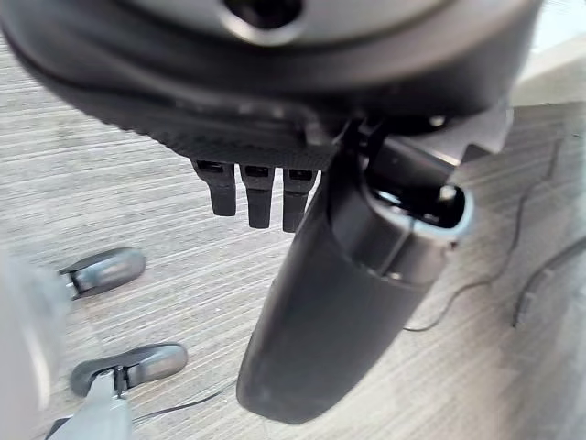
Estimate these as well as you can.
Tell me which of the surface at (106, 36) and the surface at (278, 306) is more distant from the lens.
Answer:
Probably the surface at (278, 306).
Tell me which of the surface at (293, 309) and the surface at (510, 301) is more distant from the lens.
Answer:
Probably the surface at (510, 301).
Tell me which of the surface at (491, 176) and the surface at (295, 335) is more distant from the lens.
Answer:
Probably the surface at (491, 176).
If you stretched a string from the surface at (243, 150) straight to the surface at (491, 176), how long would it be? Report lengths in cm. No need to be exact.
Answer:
About 119 centimeters, straight-line.
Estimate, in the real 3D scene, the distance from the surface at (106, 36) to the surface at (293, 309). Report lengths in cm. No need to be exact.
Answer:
Close to 7 centimeters.
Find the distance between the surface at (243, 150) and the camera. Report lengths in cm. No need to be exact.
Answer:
7 centimeters.
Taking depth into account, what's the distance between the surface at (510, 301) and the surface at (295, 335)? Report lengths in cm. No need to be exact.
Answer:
I get 129 centimeters.
